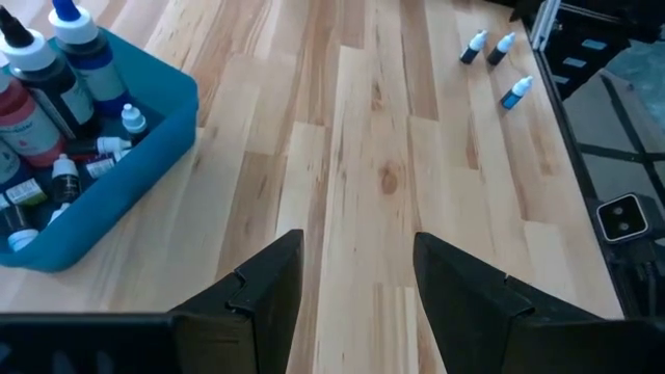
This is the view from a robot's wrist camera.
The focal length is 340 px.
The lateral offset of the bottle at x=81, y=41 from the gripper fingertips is 21.0 centimetres left.
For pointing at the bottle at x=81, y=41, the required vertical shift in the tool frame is up.
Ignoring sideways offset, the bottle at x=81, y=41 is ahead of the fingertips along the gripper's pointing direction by 18.9 centimetres.
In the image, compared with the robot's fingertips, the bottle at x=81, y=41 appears higher.
